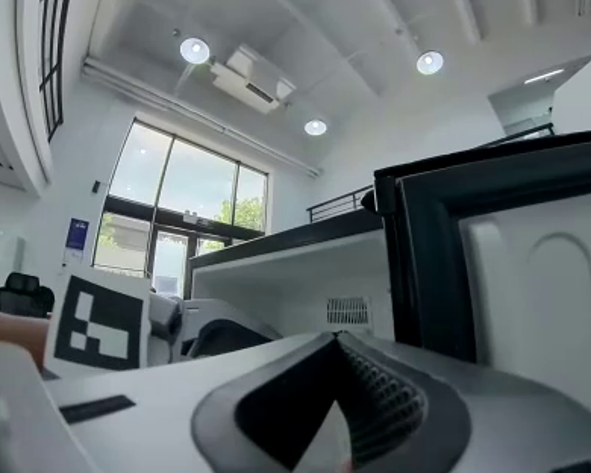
Operator: Give me the range from the camera to the spot at (259, 138). Use meters.
Robot: about 4.93 m
Operator: Of the two, the spot at (323, 147) and the spot at (475, 125), which is closest to the camera?
Robot: the spot at (475, 125)
Operator: How far is the spot at (181, 323) from where the picture was taken (meters)?
Robot: about 0.17 m
Operator: Is the spot at (287, 123) more distant from the camera than 10 m? Reply YES or NO.
Robot: NO
Operator: The spot at (225, 258): less than 0.2 m from camera? Reply YES or NO.
Robot: NO
Operator: Say the depth of the spot at (291, 317). Use meters.
Robot: about 0.49 m
Operator: how far the spot at (259, 138) from the spot at (181, 323)
Use meters.
Robot: about 5.31 m
